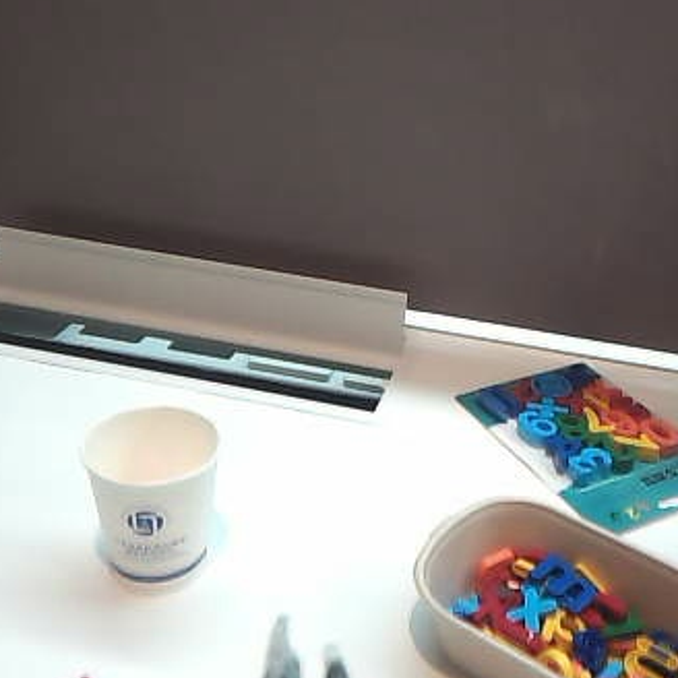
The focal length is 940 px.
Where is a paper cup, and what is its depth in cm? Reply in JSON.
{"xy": [149, 457], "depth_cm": 54.1}
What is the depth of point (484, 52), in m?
0.68
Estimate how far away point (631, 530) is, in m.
0.60
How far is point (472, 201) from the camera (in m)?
0.74
